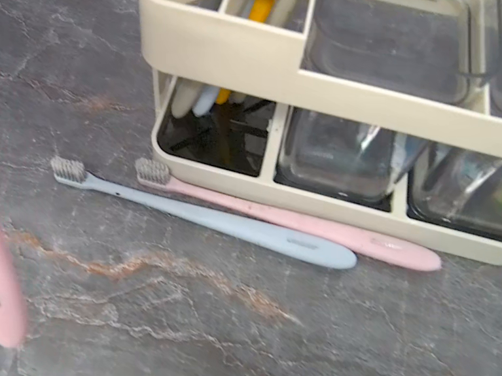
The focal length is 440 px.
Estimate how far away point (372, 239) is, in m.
0.256
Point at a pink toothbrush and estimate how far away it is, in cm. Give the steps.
Position in the image: (400, 253)
Edge pixels: (136, 168), (440, 265)
Apparent size = sqrt((440 - 136)^2 + (265 - 168)^2) = 319 px
Physical size: about 18.4 cm
Distance from the camera = focal length * physical size / apparent size = 440 * 18.4 / 319 = 25.4 cm
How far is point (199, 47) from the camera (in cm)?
18.5
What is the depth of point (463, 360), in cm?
23.8
